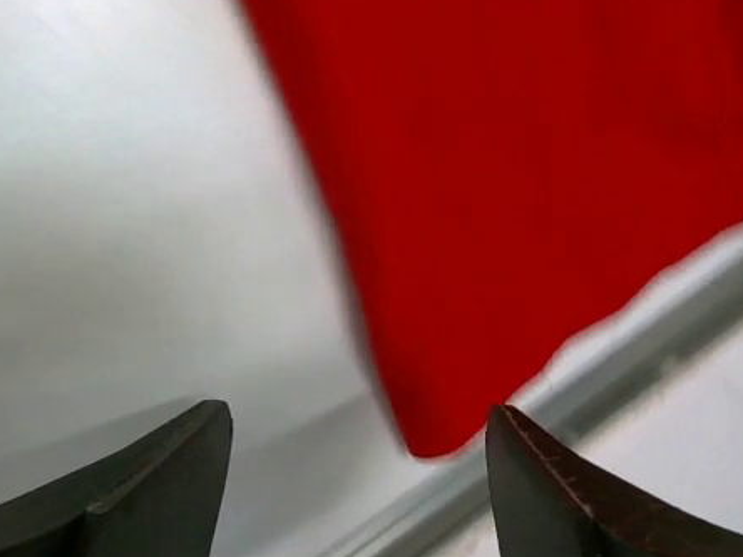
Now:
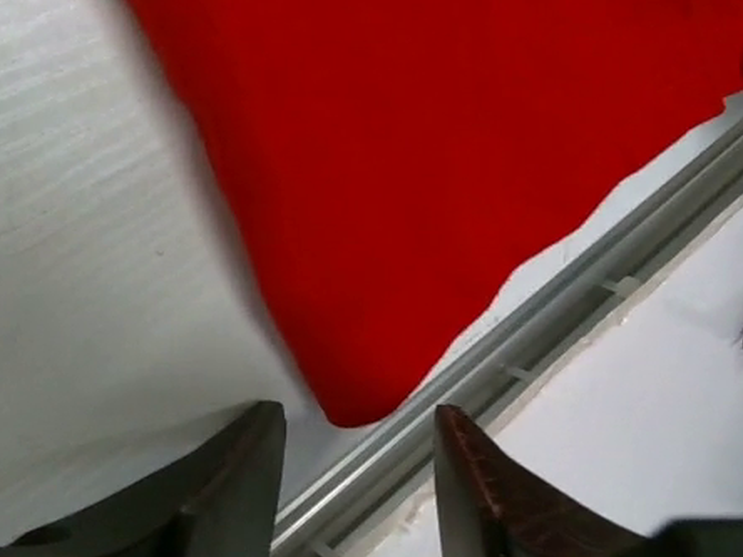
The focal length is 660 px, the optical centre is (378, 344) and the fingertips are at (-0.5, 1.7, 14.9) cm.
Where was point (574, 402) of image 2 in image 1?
[621, 467]
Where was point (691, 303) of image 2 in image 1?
[738, 384]
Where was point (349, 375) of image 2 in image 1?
[429, 406]
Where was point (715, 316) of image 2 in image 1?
out of view
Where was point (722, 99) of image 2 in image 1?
out of view
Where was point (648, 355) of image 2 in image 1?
[693, 430]
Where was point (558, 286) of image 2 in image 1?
[604, 361]
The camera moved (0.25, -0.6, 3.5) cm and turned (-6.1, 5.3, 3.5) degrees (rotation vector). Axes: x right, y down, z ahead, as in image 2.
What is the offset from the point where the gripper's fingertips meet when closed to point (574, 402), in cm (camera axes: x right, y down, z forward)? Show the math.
Match in image 1: (621, 467)
Lens distortion: small
Corrected for the turn = (621, 467) rotated by (6.1, -5.3, -3.5) degrees = (556, 380)
Disparity in y = 380 - 402 = -22 px
Pixels from centre = 380 - 344 = 36 px
Depth = (focal length * move down - pixels from centre * move ahead) / disparity = (660 * (-0.6) - 36 * 3.5) / (-22) = (-396 - 126) / (-22) = -522 / (-22) = 23.7 cm
Right of the camera = (x - centre x) * depth / focal length = (574 - 378) * 23.7 / 660 = 7.0 cm
Down from the camera = (y - centre y) * depth / focal length = (402 - 344) * 23.7 / 660 = 2.1 cm
Offset = (right, down, depth) - fingertips = (7.0, 2.1, 23.7) - (-0.5, 1.7, 14.9) = (7.5, 0.4, 8.8) cm
Between the fingers? no
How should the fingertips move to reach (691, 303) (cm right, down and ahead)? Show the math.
Match in image 1: (738, 384)
Lens distortion: small
Corrected for the turn = (738, 384) rotated by (6.1, -5.3, -3.5) degrees = (662, 294)
Disparity in x = 662 - 691 = -29 px
Pixels from centre = 662 - 378 = 284 px
Depth = (focal length * move right - pixels from centre * move ahead) / disparity = (660 * 0.25 - 284 * 3.5) / (-29) = (165 - 994) / (-29) = -829 / (-29) = 28.6 cm
Right of the camera = (x - centre x) * depth / focal length = (691 - 378) * 28.6 / 660 = 13.6 cm
Down from the camera = (y - centre y) * depth / focal length = (303 - 344) * 28.6 / 660 = -1.8 cm
Offset = (right, down, depth) - fingertips = (13.6, -1.8, 28.6) - (-0.5, 1.7, 14.9) = (14.1, -3.5, 13.7) cm
Between the fingers? no
